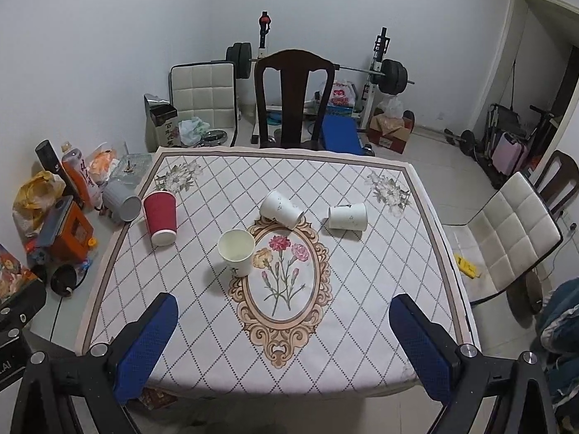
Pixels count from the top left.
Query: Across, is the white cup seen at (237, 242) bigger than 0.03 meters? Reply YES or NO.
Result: YES
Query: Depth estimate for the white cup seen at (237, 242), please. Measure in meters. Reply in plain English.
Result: Depth: 0.488 meters.
